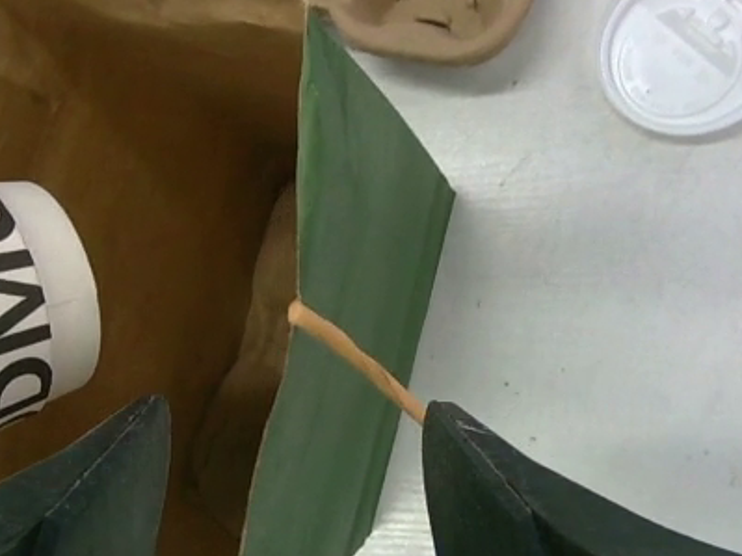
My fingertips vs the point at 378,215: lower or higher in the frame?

lower

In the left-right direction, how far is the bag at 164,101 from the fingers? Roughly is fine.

left by 56 mm

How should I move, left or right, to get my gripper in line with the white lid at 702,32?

right

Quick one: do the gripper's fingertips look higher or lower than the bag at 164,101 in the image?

lower

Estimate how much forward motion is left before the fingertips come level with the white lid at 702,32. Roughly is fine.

273 mm

